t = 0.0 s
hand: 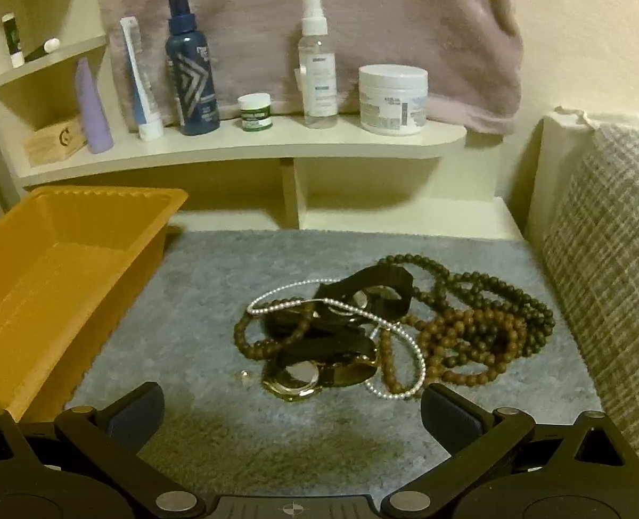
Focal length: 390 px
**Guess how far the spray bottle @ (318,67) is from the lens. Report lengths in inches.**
13.0 in

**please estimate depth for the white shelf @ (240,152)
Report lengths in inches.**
13.7 in

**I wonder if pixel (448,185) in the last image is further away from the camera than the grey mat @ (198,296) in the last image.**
yep

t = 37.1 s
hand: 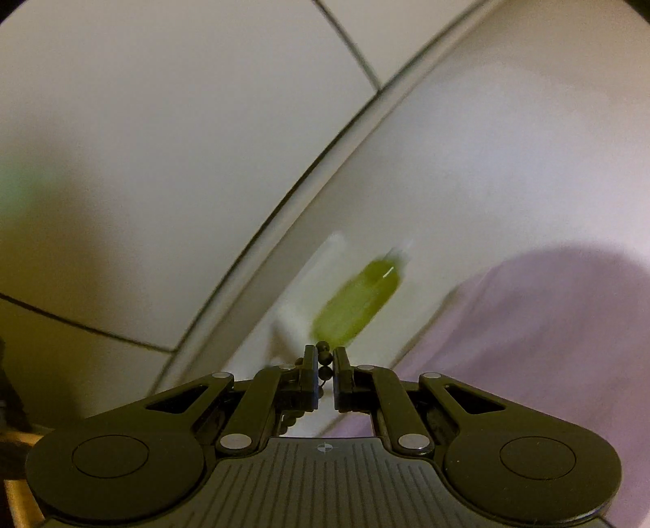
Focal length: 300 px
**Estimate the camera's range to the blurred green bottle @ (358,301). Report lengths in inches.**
15.1 in

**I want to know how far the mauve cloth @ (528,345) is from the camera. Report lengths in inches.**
11.0 in

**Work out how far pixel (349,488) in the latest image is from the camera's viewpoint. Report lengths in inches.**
1.7 in

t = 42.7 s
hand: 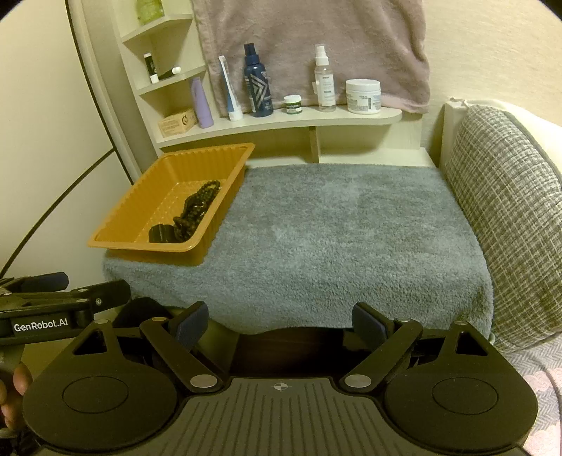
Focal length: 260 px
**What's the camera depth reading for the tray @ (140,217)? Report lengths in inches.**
17.0 in

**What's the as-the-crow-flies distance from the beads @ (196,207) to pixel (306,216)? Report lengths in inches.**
7.0 in

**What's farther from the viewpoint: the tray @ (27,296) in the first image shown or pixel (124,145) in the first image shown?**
pixel (124,145) in the first image shown

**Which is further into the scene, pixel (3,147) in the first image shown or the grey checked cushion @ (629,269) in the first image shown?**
pixel (3,147) in the first image shown

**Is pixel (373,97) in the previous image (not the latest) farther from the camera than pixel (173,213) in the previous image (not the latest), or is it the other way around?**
pixel (373,97) in the previous image (not the latest)

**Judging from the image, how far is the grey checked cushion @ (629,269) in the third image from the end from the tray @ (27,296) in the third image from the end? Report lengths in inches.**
21.4 in

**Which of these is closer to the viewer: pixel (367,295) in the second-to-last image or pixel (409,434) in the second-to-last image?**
pixel (409,434) in the second-to-last image

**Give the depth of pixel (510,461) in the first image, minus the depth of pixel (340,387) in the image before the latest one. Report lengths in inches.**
-0.8 in

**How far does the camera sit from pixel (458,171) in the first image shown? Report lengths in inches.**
17.2 in

